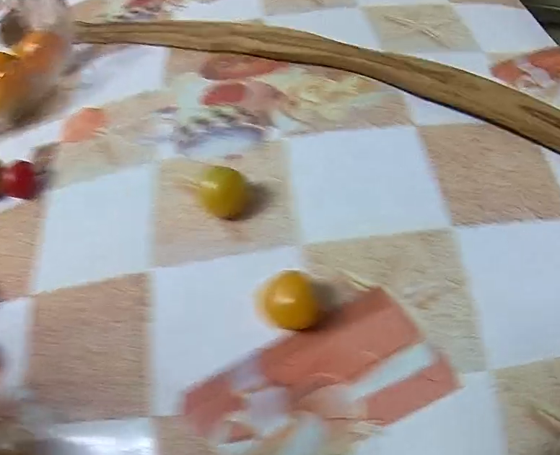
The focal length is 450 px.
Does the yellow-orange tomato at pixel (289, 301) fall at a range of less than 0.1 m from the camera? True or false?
false
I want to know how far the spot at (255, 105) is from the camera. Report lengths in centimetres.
The distance from the camera to the spot at (255, 105) is 23.9 cm.
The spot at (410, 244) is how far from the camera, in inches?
From where the picture was taken, the spot at (410, 244) is about 7.2 in away.
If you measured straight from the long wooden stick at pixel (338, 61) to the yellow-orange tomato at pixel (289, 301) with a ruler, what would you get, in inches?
The 3D distance between the long wooden stick at pixel (338, 61) and the yellow-orange tomato at pixel (289, 301) comes to 6.0 in.
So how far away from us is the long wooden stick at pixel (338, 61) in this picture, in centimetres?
Relative to the camera, the long wooden stick at pixel (338, 61) sits at a depth of 24.3 cm.
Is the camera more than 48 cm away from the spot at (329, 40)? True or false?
false
